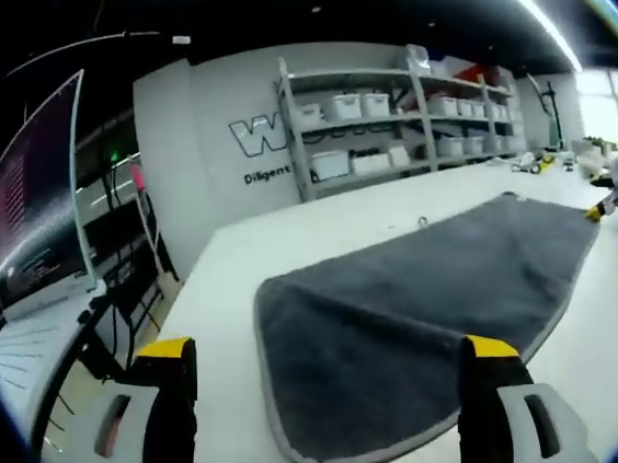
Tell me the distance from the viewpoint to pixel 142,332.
around 5.0 feet
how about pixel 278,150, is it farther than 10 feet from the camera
no
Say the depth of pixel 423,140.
around 9.3 feet
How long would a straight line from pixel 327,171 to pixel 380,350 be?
around 7.5 feet
